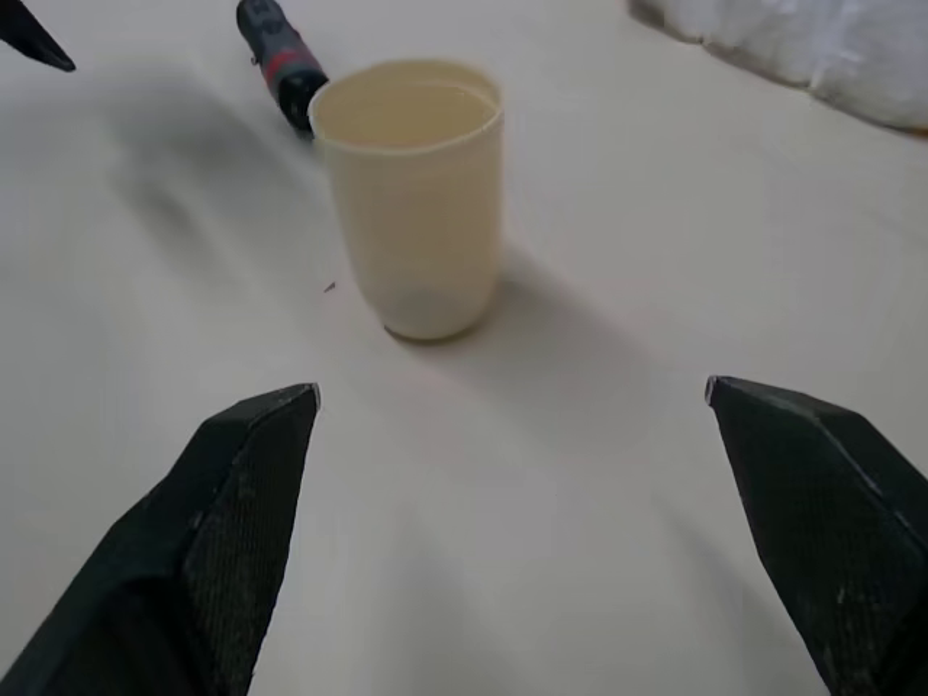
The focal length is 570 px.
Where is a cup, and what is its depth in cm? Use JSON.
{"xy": [411, 187], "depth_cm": 17.1}
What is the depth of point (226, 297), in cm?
24.2
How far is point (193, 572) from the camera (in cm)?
5.8
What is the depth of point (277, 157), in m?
0.312
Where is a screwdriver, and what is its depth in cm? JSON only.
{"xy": [280, 60], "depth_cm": 32.3}
